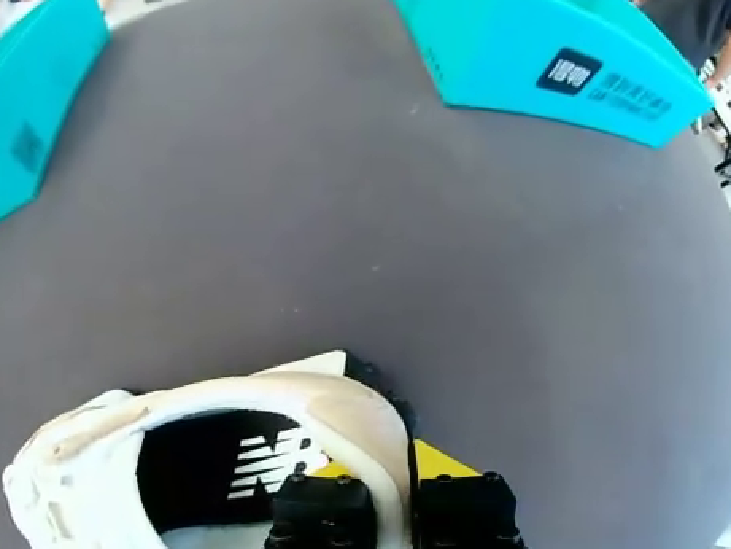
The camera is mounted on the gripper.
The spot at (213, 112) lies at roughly 24.5 cm from the camera.
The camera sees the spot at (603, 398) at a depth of 20.7 cm.
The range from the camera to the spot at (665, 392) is 21.6 cm.
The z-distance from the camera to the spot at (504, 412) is 19.6 cm.
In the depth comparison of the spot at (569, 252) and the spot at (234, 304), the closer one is the spot at (234, 304).
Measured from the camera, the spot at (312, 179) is 23.2 cm away.
